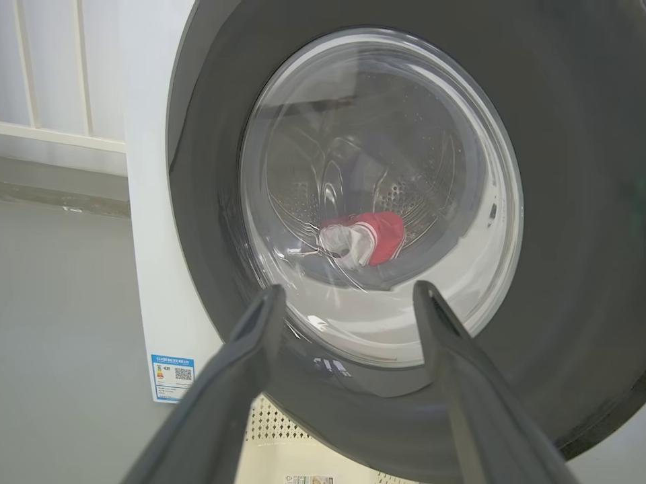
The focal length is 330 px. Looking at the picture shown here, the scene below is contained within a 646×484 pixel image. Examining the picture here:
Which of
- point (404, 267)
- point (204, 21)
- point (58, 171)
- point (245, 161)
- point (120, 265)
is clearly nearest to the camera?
point (204, 21)

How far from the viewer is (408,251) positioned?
1.578ft

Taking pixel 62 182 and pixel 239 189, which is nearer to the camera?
pixel 239 189

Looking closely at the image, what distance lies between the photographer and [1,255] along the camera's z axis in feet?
2.908

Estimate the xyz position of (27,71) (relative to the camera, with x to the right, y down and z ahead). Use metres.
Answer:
(-0.832, -0.480, 0.944)

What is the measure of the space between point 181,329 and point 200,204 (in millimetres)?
217

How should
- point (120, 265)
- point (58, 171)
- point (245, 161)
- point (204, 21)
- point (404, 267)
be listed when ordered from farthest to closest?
point (58, 171)
point (120, 265)
point (404, 267)
point (245, 161)
point (204, 21)

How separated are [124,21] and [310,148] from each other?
0.219 metres

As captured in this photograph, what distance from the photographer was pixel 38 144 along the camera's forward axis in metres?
1.103

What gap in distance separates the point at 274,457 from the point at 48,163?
3.902 ft

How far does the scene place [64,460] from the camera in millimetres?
499

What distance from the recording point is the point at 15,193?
3.482 ft

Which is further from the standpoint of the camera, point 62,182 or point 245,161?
point 62,182

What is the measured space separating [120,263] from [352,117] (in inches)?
32.13

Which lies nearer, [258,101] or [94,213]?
[258,101]

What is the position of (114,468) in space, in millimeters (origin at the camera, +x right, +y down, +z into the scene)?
(-303, 331, 497)

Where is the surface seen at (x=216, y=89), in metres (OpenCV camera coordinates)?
(-0.103, -0.149, 0.323)

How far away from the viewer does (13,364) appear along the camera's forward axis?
0.626 meters

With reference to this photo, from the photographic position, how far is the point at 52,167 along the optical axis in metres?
1.157

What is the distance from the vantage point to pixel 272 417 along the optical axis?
55.0 cm

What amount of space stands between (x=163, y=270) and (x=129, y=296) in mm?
453

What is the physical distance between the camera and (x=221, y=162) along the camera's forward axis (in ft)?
1.208

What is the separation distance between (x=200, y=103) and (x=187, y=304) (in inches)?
10.88
